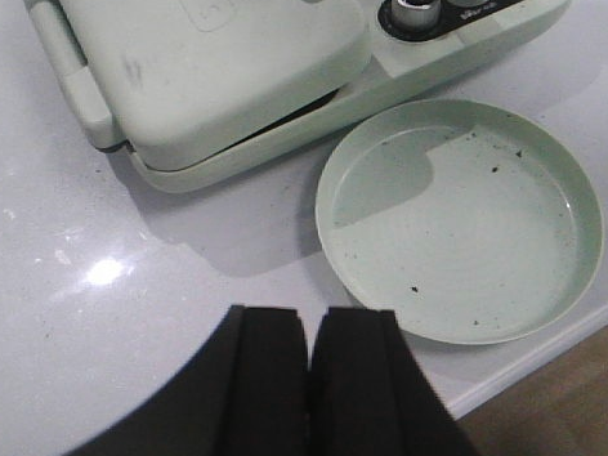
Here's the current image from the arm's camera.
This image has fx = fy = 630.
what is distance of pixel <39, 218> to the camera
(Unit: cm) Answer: 44.8 centimeters.
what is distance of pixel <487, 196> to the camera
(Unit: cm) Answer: 44.0 centimeters.
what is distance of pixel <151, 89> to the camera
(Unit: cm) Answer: 37.0 centimeters.
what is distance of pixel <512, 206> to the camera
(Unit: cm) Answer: 43.5 centimeters.
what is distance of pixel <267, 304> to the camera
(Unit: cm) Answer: 41.2 centimeters.
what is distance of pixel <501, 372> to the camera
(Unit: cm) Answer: 38.6 centimeters.
